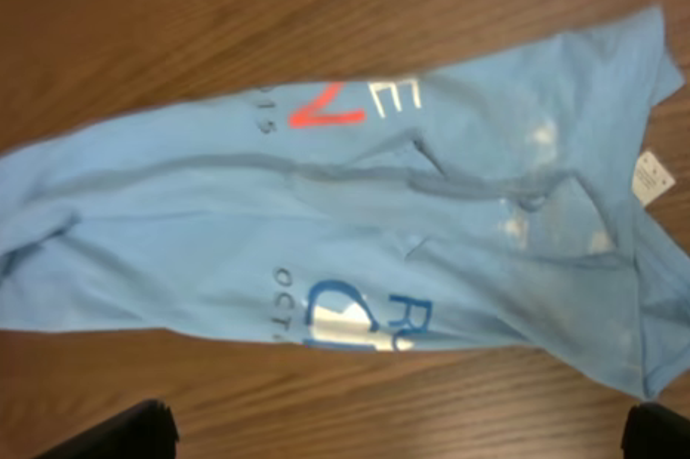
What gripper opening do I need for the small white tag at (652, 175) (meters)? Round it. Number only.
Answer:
0.02
